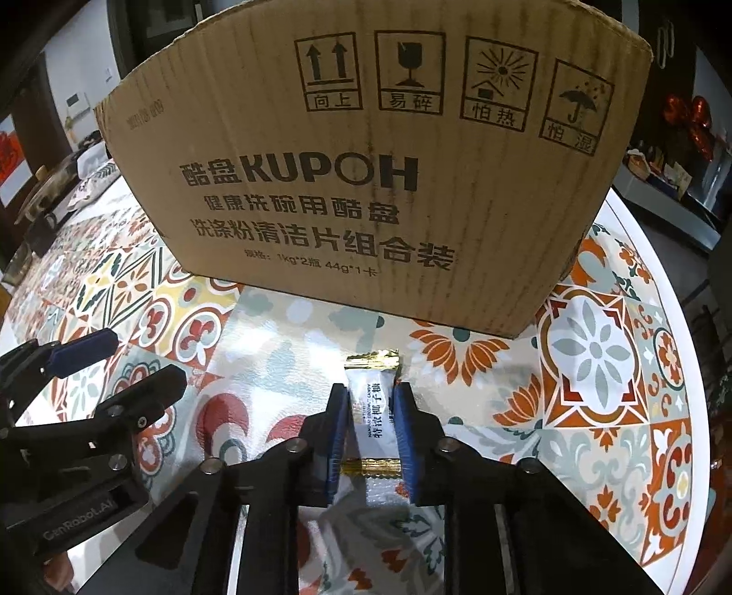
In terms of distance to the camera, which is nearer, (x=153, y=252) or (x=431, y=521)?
(x=431, y=521)

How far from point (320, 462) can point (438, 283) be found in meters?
0.08

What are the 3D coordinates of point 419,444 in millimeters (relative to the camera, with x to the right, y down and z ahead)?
(15, 41, 82)

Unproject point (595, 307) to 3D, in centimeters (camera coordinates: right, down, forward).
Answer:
(15.3, -0.5, 14.7)

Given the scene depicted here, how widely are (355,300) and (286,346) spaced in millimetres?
45

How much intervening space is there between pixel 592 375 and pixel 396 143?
6.14 inches

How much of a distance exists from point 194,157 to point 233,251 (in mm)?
61

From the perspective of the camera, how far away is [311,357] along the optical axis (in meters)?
0.14

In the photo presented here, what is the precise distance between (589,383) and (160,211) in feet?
0.86

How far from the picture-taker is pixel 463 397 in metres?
0.13

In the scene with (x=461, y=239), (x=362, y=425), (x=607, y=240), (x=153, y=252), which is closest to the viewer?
(x=461, y=239)

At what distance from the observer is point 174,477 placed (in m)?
0.10

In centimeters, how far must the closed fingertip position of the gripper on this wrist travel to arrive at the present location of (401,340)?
3.2

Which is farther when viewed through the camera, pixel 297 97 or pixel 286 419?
pixel 286 419

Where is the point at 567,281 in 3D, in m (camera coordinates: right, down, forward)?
(0.137, -0.024, 0.160)

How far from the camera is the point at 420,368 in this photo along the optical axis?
136 millimetres

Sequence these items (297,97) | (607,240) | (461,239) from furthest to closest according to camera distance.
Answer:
1. (607,240)
2. (461,239)
3. (297,97)

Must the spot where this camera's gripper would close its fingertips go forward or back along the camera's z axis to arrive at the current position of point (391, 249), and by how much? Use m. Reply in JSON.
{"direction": "back", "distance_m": 0.022}

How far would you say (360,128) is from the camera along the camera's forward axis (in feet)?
0.22

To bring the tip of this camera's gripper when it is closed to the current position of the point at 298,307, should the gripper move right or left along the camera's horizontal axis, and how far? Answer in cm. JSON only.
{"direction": "left", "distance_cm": 4.2}

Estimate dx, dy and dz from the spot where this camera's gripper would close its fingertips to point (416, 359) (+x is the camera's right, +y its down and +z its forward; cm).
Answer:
(2.2, -1.5, 1.0)

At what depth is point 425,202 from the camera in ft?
0.27

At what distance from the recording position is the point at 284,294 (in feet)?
0.55

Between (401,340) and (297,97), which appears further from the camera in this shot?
(401,340)

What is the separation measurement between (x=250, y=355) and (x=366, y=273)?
0.258 ft

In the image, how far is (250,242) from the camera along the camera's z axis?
0.13 metres

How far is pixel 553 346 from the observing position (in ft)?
0.45
